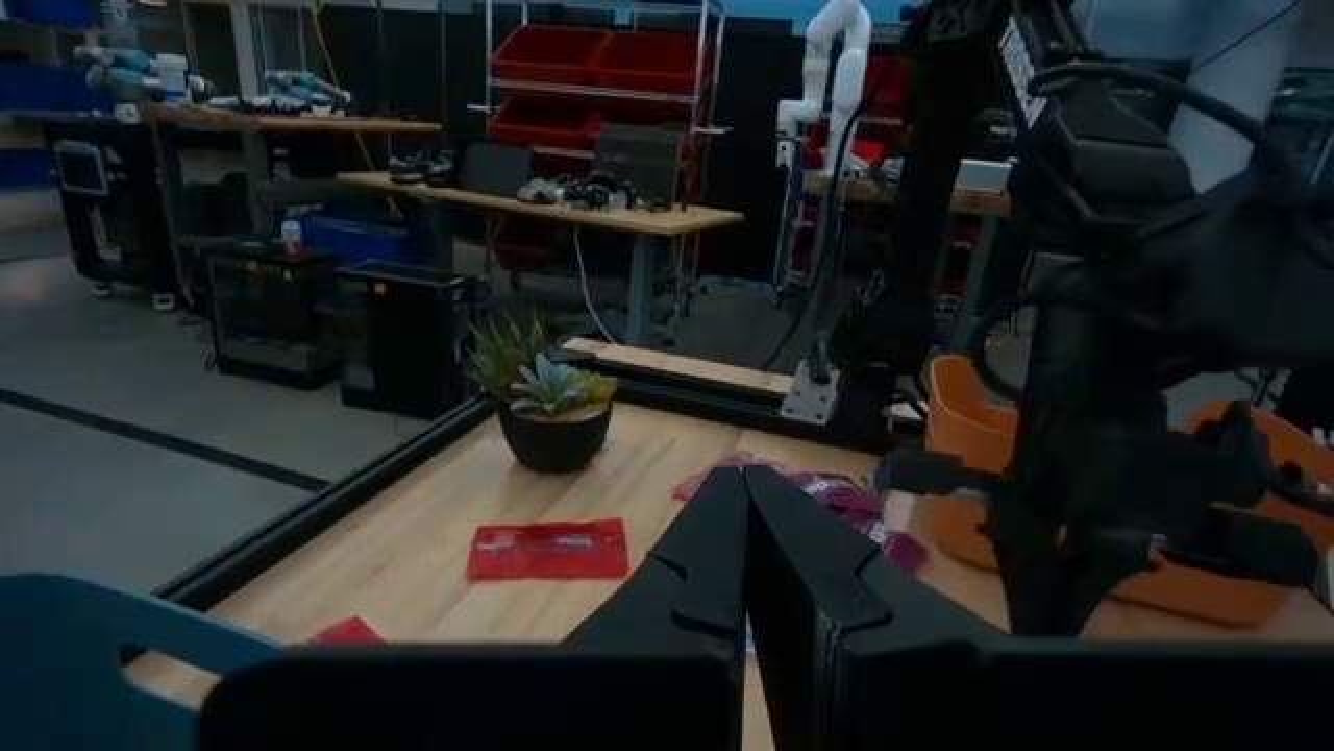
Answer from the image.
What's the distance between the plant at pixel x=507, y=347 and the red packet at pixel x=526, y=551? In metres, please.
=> Roughly 0.183 meters in a straight line.
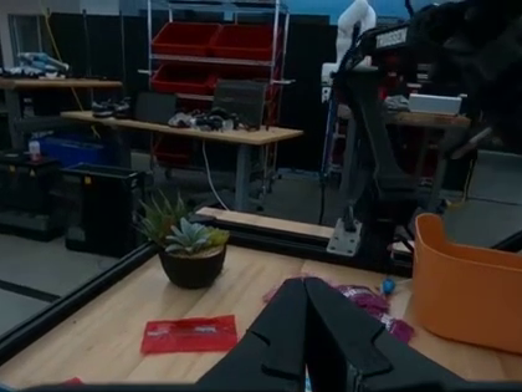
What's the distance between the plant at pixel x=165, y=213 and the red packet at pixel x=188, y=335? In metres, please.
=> Roughly 0.184 meters in a straight line.
